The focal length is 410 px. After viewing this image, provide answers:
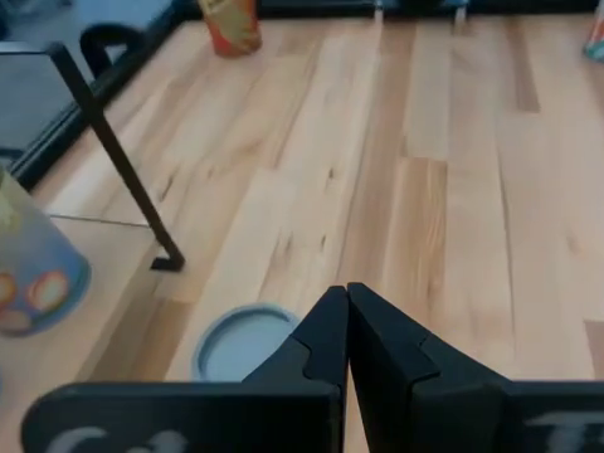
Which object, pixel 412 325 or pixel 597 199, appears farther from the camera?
pixel 597 199

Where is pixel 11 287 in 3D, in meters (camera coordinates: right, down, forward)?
(-0.158, 0.033, 0.221)

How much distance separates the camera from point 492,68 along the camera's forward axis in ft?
1.489

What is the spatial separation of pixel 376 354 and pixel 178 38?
0.634 m

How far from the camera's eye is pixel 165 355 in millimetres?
278

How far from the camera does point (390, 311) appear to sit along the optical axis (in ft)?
0.283

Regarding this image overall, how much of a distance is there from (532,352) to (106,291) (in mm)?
273

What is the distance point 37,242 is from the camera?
226 millimetres

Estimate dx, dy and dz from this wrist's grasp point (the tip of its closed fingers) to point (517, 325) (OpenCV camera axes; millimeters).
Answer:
(129, 44, 152)

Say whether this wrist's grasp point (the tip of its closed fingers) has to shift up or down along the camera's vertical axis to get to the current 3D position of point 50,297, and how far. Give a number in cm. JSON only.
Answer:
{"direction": "down", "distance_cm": 2.2}

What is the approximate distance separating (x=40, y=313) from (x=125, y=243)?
7.0 centimetres

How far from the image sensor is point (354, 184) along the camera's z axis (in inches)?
14.30

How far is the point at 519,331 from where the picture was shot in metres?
0.258

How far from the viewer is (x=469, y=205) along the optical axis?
331 millimetres

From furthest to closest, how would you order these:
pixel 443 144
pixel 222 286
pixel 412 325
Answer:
pixel 443 144 → pixel 222 286 → pixel 412 325

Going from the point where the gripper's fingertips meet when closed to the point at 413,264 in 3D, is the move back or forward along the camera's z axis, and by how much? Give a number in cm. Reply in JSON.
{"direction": "forward", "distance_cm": 19.2}

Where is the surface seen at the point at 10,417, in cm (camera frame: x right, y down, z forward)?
(-15.6, 10.2, 21.6)

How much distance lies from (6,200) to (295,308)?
0.597ft

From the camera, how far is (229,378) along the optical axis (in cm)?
21.0

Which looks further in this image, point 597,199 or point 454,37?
point 454,37

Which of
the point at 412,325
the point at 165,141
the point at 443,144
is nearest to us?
the point at 412,325

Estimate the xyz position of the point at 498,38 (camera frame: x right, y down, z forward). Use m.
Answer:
(0.240, -0.229, 0.493)

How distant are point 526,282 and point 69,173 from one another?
1.415ft

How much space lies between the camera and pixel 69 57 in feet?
0.648

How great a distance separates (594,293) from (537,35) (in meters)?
0.362

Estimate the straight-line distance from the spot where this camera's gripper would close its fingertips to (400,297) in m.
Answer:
0.188

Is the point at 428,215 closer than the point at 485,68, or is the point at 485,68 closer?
the point at 428,215
